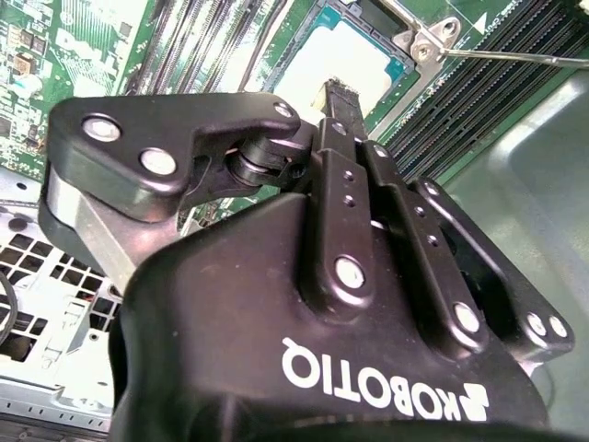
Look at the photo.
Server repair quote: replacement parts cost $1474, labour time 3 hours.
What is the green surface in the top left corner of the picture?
A circuit board
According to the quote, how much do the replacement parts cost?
$1474
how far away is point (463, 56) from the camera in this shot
Point (463, 56) sits about 16.1 cm away.
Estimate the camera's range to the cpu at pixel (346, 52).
About 15.4 cm.
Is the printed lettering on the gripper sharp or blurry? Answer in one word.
Sharp
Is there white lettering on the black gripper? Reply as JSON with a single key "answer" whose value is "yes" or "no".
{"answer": "yes"}
